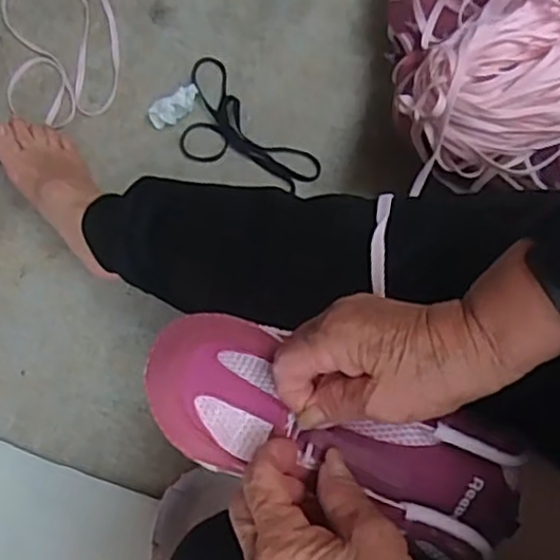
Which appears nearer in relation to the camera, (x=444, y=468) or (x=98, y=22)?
(x=444, y=468)

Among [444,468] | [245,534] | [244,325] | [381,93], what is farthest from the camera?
[381,93]

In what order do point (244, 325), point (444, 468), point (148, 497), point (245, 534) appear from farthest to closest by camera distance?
point (148, 497)
point (244, 325)
point (444, 468)
point (245, 534)

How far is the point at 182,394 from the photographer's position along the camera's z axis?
0.385 m

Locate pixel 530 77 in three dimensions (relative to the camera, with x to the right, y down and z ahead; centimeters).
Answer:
(21.2, -17.1, 61.3)

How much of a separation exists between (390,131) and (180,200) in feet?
1.020

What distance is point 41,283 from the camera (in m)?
0.781

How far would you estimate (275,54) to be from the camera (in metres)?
0.845

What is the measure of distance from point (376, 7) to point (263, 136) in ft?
0.693

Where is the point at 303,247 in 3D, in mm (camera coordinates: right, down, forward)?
(18, -25, 555)

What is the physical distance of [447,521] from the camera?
36.3cm

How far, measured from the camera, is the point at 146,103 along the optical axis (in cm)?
84.5

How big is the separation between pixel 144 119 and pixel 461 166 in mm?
379

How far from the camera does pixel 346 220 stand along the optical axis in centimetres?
52.6

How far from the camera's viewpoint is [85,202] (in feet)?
2.343

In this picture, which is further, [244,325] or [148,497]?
[148,497]

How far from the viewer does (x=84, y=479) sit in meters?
0.722

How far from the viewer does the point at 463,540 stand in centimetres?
36.2

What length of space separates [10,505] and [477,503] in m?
0.519

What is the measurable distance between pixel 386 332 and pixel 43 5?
727 mm

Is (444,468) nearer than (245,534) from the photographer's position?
No

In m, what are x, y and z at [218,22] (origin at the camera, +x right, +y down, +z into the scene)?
(-0.074, -0.309, 0.855)

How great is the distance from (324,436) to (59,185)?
0.466 m
